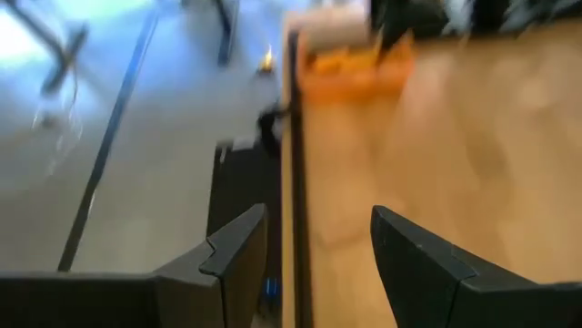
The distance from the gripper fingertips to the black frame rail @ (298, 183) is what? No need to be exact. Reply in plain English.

Around 34 centimetres to the black frame rail @ (298, 183).

